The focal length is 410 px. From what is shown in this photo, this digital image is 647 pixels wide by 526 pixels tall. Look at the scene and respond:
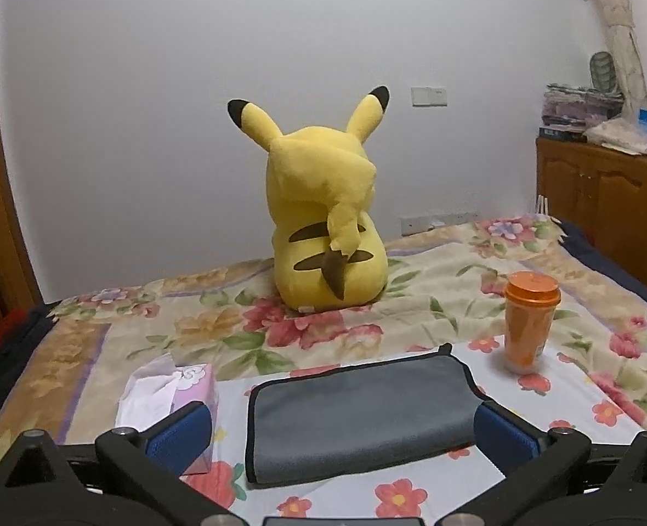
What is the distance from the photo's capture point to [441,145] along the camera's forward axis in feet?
5.903

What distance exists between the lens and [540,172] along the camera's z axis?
1866 millimetres

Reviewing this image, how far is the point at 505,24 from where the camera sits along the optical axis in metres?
1.607

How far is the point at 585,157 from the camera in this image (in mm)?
1490

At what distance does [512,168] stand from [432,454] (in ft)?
5.997

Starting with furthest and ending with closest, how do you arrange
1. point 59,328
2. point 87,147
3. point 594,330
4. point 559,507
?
point 87,147 → point 59,328 → point 594,330 → point 559,507

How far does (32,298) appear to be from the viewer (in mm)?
1577

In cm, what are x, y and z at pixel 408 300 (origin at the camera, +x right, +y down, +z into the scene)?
(17.0, 7.5, 80.7)

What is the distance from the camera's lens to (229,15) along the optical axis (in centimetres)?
146.3

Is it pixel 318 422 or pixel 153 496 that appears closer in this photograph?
pixel 153 496

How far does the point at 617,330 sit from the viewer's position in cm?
61.3

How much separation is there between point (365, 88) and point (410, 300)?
1.199 metres

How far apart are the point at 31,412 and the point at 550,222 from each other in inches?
52.79

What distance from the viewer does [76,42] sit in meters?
1.361

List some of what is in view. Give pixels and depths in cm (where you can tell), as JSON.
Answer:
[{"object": "orange-lidded cup", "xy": [531, 323], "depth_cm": 49.0}, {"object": "grey towel", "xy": [361, 417], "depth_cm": 46.6}, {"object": "floral bedspread", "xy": [616, 370], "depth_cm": 50.6}, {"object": "pink tissue box", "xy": [182, 394]}]

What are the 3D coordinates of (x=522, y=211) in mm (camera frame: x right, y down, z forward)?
(1036, -294, 1962)

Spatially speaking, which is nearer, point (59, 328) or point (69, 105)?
point (59, 328)

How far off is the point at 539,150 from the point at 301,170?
164.0 centimetres
